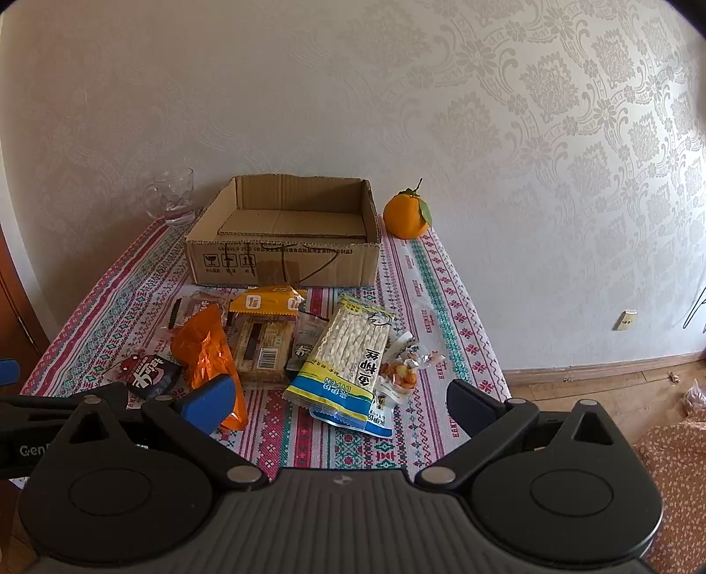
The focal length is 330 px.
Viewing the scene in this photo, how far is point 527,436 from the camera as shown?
75mm

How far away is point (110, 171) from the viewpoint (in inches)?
20.96

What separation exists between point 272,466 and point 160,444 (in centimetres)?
18.7

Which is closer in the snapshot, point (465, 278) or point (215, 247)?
point (215, 247)

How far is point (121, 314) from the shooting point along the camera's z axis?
0.36 meters

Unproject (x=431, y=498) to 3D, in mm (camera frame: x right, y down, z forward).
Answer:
(16, 35, 50)

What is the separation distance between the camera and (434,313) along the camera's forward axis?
1.331 feet

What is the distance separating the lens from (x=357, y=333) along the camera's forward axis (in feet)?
1.10

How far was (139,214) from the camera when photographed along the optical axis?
604 millimetres

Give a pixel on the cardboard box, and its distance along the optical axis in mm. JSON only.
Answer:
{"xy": [282, 261], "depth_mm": 391}

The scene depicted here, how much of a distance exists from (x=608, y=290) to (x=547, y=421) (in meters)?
1.04

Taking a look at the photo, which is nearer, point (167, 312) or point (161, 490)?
point (161, 490)

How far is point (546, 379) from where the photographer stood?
101.3cm

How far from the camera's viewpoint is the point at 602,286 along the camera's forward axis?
0.76 m

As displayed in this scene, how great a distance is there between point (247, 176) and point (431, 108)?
36.2 cm

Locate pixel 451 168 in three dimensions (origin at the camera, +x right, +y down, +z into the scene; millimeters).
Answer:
(211, -265, 578)

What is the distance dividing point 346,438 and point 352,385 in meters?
0.05

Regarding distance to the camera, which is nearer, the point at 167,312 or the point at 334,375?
the point at 334,375

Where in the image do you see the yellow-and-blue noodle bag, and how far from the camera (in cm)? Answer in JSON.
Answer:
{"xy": [348, 358], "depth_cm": 30.1}
